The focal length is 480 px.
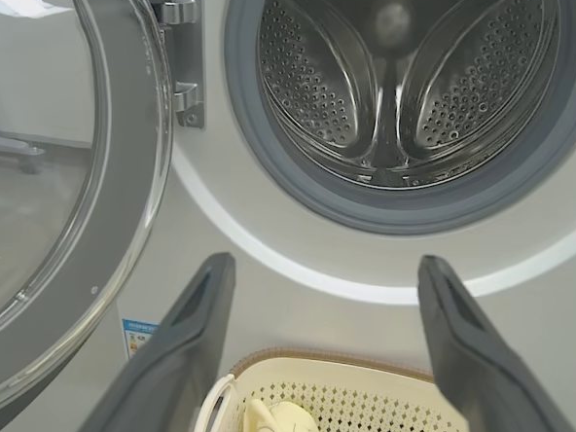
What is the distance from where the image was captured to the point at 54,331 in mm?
281

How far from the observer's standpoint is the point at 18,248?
31.9 cm

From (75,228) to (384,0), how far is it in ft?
1.002

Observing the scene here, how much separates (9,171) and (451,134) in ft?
1.208

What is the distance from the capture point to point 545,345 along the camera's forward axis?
1.662ft

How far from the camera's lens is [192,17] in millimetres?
401

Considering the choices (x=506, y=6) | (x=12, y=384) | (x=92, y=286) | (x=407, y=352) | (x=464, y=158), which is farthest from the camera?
(x=407, y=352)

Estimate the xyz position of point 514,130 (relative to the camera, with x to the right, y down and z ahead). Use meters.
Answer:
(0.211, -0.079, 0.430)

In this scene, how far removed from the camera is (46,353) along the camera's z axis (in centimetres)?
26.6

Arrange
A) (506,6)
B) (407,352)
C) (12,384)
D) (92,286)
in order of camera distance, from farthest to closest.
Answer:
(407,352) → (506,6) → (92,286) → (12,384)

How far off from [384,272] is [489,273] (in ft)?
0.358

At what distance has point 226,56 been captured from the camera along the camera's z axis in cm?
41.9

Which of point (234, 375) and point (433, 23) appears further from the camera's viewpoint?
point (234, 375)

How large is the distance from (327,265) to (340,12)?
25.6 cm

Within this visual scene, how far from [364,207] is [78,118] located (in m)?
0.277

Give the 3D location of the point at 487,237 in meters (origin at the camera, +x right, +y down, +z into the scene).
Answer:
(0.203, 0.023, 0.475)

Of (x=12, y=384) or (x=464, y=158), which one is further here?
(x=464, y=158)

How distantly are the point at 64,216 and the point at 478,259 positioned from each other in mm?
382

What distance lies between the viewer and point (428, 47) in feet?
1.378

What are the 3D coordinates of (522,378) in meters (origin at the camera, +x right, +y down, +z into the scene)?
(0.036, 0.025, 0.072)

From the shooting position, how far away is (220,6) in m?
0.401

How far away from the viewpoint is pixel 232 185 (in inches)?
19.24

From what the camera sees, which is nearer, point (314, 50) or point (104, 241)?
point (104, 241)
